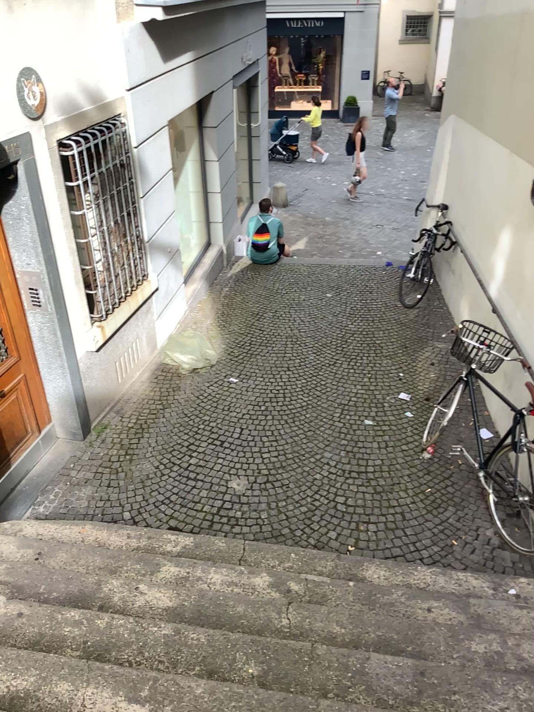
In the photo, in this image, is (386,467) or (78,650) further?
(386,467)

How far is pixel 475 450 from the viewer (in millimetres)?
4121

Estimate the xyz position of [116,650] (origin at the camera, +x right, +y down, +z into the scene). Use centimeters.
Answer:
(-61, 123, 240)

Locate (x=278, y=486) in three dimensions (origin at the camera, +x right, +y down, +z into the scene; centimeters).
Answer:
(9, 100, 427)

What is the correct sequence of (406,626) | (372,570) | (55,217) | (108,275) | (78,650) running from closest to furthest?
(78,650) → (406,626) → (372,570) → (55,217) → (108,275)

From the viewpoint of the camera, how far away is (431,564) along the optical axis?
354cm

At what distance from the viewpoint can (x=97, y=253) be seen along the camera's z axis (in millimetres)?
4434

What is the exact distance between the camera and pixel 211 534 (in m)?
3.78

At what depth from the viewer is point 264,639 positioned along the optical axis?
2533mm

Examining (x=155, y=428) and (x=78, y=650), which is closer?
(x=78, y=650)

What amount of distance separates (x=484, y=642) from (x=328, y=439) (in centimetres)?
221

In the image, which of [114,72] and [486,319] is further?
[486,319]

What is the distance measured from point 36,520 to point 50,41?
3.02 metres

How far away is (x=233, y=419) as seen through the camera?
495 centimetres

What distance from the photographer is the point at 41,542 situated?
3.42 m

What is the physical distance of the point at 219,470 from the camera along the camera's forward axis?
174 inches

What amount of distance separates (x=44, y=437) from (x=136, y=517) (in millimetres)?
1093

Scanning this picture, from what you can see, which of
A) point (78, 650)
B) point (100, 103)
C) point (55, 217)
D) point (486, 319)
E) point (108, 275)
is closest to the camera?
point (78, 650)

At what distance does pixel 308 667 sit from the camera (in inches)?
93.6

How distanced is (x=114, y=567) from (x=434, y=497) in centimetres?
224

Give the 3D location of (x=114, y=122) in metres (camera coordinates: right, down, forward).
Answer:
(-1.16, -1.73, 4.52)

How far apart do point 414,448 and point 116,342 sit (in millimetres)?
2569

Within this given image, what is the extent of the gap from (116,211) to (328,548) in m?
2.97
